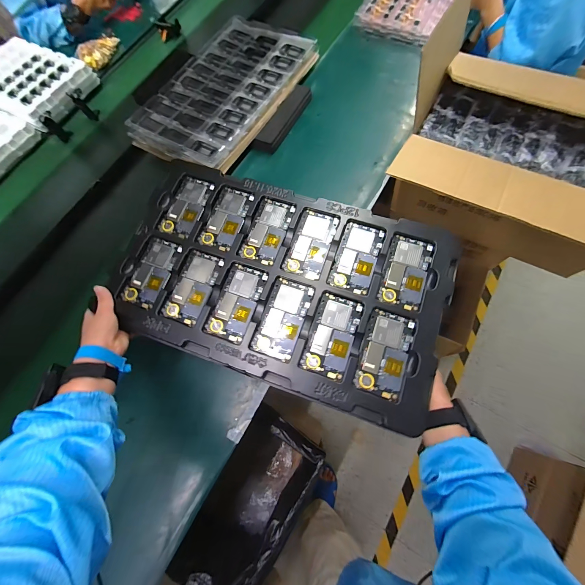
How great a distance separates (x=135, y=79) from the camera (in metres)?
0.902

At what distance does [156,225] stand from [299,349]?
35.4 centimetres

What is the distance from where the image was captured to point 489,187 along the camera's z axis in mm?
527

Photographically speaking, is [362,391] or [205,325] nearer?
[362,391]

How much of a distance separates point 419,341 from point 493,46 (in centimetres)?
92.5

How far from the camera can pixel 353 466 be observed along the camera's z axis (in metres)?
1.118

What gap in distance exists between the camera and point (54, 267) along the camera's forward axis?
2.390 ft

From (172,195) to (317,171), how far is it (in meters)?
0.381

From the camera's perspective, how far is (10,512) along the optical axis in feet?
0.803

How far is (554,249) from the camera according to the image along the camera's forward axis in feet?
2.466

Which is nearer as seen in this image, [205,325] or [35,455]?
[35,455]

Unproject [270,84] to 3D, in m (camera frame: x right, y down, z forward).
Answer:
(-0.060, -0.571, 0.725)

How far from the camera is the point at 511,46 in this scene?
69.1 centimetres

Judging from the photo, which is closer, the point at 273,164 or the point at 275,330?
the point at 275,330

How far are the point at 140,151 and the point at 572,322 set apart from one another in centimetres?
204.2

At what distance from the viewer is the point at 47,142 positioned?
0.829m

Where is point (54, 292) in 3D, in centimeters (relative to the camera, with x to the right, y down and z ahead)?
(-67.0, -0.1, 74.2)

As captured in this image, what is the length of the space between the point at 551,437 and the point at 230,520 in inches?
59.28

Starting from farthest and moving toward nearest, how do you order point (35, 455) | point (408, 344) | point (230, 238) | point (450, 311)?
point (450, 311) > point (230, 238) > point (408, 344) > point (35, 455)

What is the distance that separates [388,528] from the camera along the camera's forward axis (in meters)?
1.032

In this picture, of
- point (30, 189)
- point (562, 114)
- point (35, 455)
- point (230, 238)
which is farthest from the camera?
point (30, 189)

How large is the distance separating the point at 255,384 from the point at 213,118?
0.677 metres

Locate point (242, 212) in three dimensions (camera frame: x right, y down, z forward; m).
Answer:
(-0.095, -0.151, 0.499)
